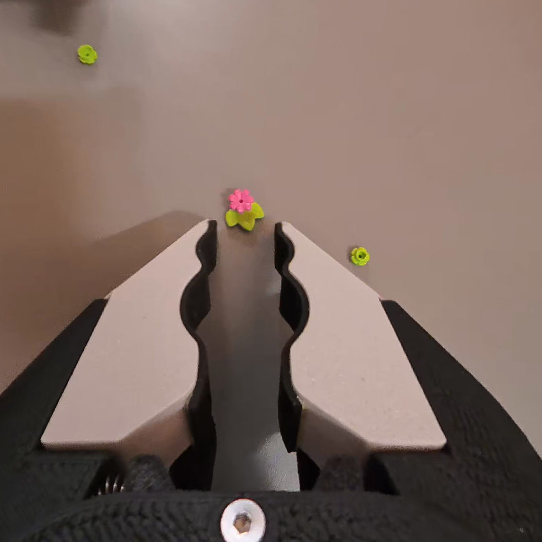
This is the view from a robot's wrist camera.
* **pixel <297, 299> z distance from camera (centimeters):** 10.0
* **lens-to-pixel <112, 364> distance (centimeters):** 7.7
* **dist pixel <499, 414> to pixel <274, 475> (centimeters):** 9.4
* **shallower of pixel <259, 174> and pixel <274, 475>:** pixel <274, 475>
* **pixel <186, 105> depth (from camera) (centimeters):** 16.5
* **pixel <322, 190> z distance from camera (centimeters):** 16.7
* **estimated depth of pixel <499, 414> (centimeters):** 7.2
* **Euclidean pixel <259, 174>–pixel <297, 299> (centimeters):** 8.1
